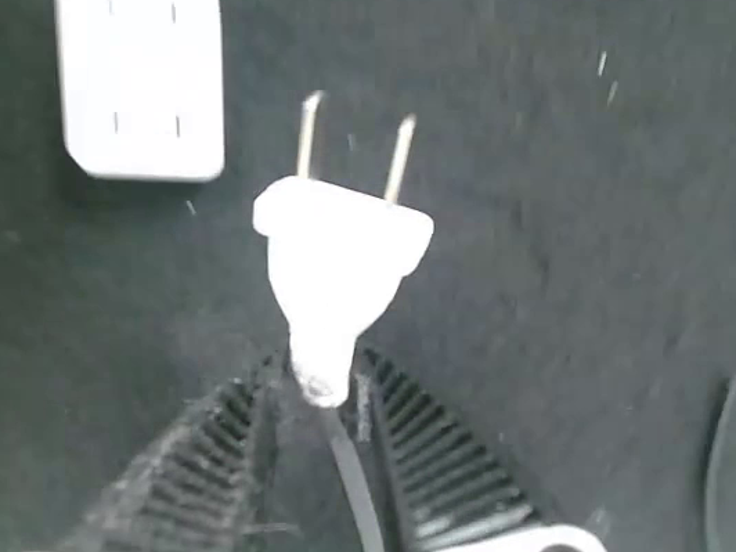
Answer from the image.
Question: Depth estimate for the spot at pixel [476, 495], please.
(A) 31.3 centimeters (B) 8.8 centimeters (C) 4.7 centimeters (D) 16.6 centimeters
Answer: B

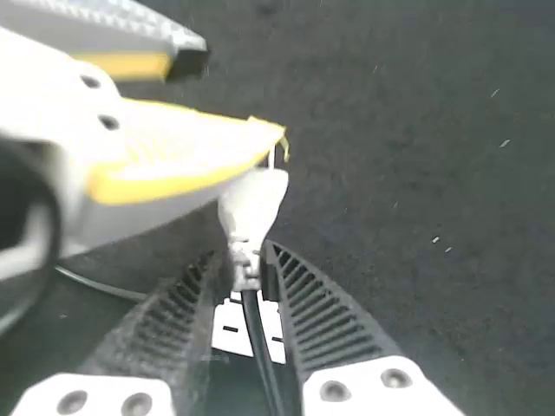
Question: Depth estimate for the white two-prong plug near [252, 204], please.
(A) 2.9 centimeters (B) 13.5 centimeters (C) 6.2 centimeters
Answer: B

